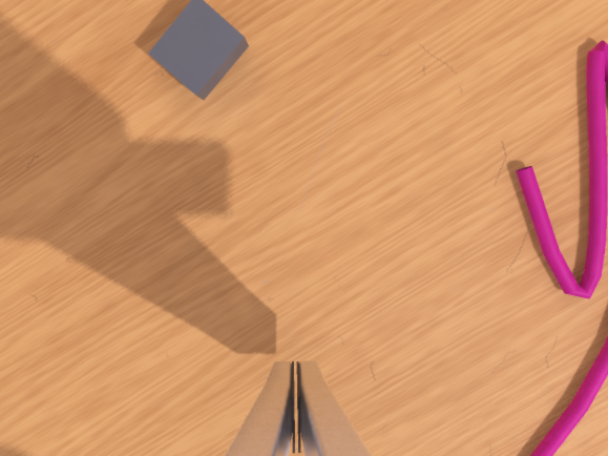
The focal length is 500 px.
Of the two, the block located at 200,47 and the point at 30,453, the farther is the point at 30,453.
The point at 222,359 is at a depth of 6.7 in.
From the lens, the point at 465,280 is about 6.6 in away.
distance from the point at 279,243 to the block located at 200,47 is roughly 2.6 in
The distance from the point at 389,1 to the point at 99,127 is 4.0 in.
